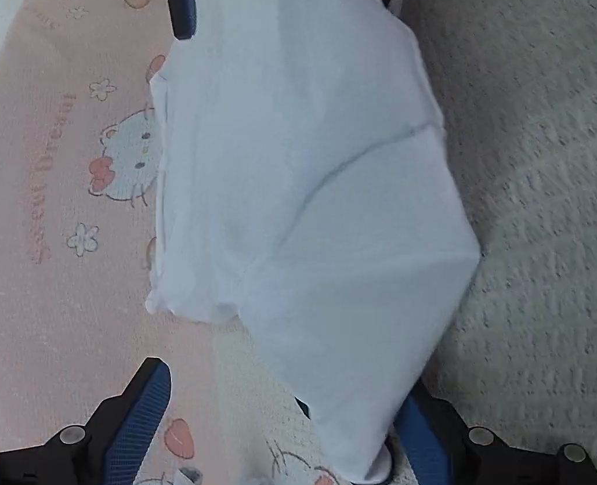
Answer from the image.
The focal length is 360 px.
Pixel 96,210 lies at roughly 50.0 cm from the camera.
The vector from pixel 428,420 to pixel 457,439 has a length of 1.2 cm.
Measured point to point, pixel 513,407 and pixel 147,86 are 66.9 cm apart.
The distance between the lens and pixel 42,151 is 49.3 cm.
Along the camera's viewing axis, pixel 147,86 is 56.0 cm out.
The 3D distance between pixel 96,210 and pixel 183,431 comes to 38.3 cm.
